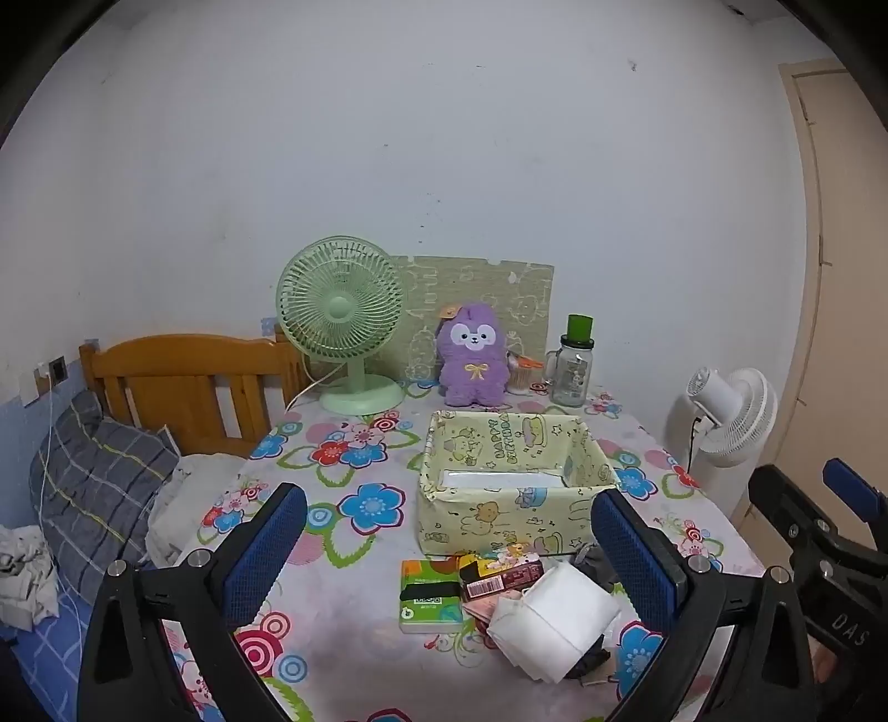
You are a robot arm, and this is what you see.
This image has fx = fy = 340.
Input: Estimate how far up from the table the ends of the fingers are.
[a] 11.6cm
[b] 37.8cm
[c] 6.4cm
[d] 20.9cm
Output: [d]
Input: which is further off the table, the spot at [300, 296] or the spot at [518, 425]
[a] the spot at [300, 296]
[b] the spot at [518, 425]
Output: [a]
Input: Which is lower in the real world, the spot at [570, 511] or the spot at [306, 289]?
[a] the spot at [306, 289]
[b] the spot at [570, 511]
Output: [b]
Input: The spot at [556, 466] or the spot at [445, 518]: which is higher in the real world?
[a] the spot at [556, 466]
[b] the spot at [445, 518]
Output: [b]
